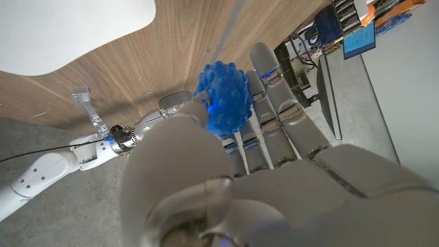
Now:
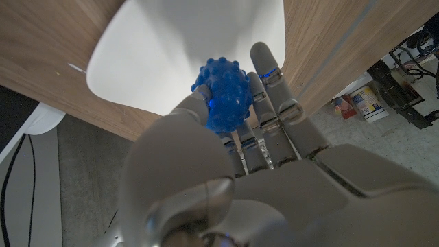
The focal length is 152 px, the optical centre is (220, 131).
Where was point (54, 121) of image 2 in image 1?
out of view
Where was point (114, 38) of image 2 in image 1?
out of view
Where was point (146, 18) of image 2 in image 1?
out of view
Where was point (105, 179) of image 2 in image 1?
out of view
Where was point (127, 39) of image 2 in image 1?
out of view
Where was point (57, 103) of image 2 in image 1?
out of view
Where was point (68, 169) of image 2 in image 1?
out of view
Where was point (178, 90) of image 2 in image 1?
out of view
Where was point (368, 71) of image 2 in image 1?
[274, 52]
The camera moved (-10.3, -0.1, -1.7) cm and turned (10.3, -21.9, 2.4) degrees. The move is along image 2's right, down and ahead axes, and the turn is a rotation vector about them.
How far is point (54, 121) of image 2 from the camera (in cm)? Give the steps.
Match in image 1: out of view, so can't triangulate
Estimated depth ≈ 40.8 cm
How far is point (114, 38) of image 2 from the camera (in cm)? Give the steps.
Match in image 1: out of view, so can't triangulate
Estimated depth ≈ 12.4 cm
